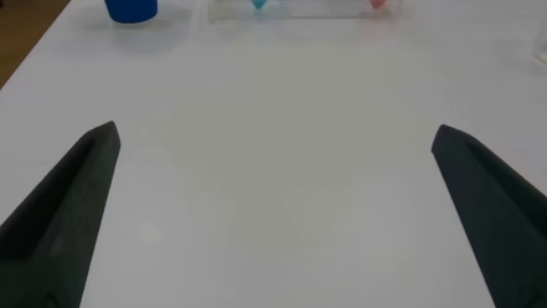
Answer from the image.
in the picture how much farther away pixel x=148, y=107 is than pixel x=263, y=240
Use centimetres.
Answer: 9.6 cm
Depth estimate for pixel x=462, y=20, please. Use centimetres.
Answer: 52.0 cm
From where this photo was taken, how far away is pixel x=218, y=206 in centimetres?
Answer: 28.6 cm
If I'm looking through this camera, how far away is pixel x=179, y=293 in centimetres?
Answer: 23.8 cm
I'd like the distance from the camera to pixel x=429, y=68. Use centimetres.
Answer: 43.1 cm
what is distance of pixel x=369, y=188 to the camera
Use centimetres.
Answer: 30.6 cm
